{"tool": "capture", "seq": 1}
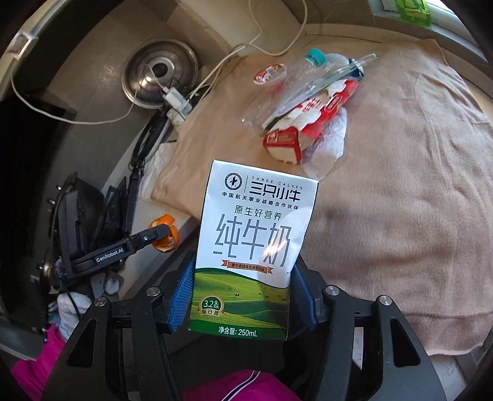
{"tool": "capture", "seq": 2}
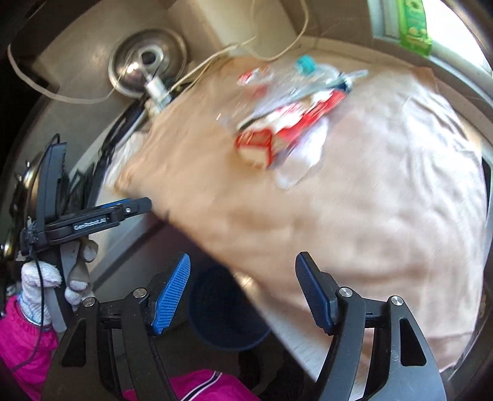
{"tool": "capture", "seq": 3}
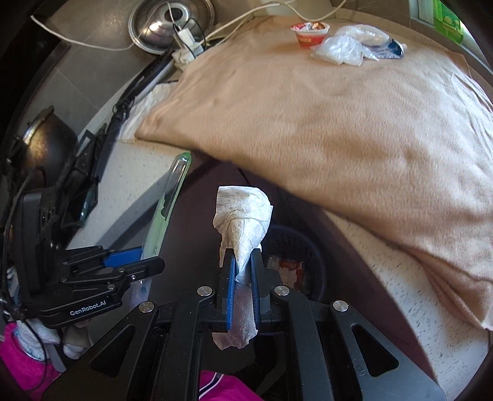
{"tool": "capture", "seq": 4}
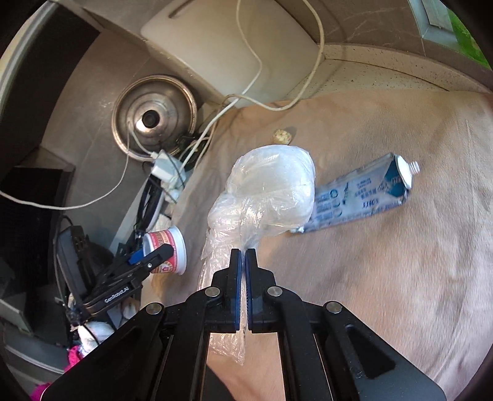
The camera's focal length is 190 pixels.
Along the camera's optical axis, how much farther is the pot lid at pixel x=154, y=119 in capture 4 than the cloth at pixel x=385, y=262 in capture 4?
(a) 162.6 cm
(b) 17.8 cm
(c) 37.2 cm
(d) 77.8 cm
c
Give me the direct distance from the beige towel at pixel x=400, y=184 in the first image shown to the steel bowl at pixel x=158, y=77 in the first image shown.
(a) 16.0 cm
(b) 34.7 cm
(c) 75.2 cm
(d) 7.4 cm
c
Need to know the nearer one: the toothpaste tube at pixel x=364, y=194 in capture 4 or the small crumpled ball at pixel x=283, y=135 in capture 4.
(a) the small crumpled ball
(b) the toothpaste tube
b
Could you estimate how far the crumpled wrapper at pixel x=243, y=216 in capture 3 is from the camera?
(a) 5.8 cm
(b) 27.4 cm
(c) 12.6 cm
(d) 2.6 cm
c
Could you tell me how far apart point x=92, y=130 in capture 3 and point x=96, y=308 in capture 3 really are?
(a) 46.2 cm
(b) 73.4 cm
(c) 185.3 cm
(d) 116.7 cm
b
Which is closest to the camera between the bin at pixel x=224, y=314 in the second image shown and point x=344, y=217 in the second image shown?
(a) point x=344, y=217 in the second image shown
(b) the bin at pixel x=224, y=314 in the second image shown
a
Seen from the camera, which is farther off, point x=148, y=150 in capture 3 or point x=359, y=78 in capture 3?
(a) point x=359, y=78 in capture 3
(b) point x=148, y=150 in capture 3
b
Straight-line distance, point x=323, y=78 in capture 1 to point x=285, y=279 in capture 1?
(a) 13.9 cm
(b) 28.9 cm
b
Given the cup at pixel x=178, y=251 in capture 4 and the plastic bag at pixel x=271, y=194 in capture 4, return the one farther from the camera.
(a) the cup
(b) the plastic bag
a
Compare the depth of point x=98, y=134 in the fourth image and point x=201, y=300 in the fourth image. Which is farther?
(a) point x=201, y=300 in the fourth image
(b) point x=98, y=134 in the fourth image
b
